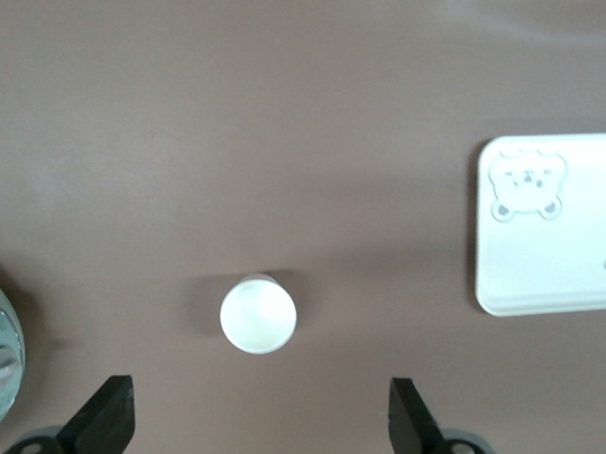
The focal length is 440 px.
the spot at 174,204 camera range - 502 millimeters
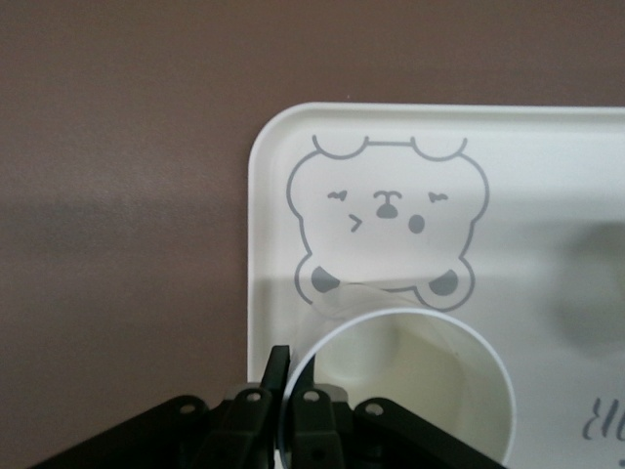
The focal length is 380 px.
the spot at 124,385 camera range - 212 millimeters
